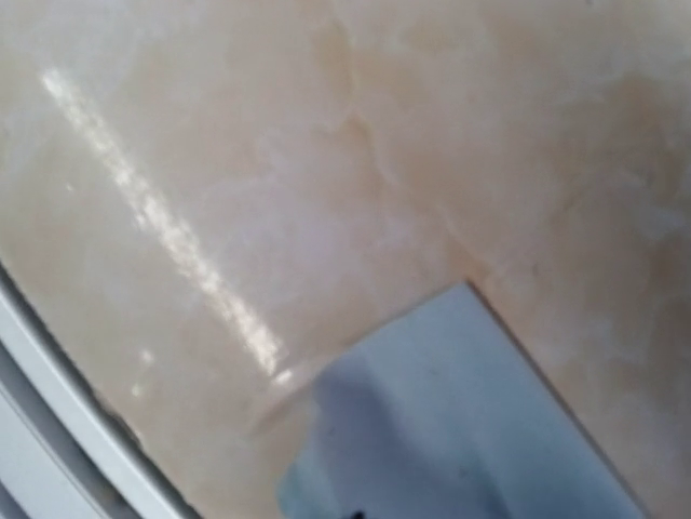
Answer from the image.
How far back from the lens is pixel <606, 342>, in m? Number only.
0.117
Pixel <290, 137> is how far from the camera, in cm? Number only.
12.0
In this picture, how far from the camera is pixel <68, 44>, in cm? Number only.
12.2
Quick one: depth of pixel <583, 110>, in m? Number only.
0.114
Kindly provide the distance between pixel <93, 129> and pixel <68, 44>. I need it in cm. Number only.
2.3
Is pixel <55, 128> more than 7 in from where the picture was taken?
no
